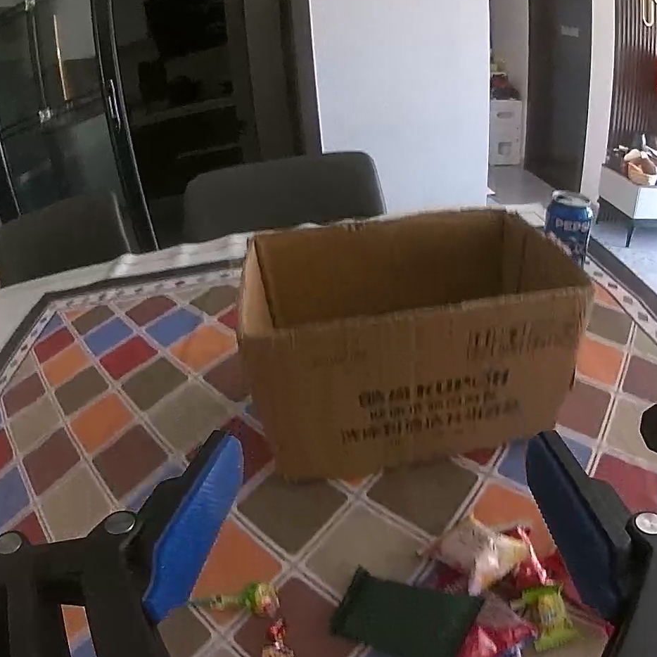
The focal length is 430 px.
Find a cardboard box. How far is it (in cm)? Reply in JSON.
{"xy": [422, 336], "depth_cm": 24.9}
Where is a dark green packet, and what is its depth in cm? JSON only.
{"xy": [398, 619], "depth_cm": 21.7}
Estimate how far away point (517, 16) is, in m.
2.845
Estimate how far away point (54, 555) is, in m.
0.062
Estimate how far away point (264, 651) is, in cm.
20.3
